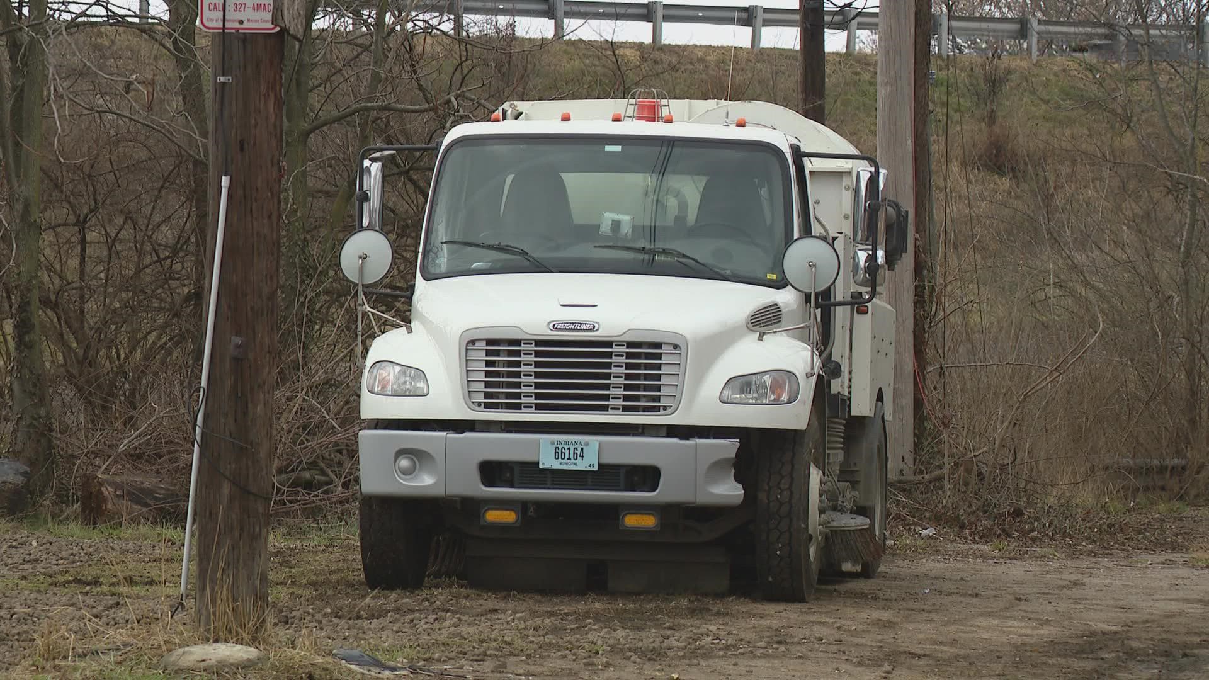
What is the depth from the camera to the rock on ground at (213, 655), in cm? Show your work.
Edge pixels: (161, 661), (264, 655)
True size across the view ≈ 38.5 cm
Apparent size = √((264 − 161)² + (661 − 655)²) = 103 px
Focal length ≈ 3410 px
Depth = focal length × true size / apparent size = 3410 × 38.5 / 103 = 1274.6 cm
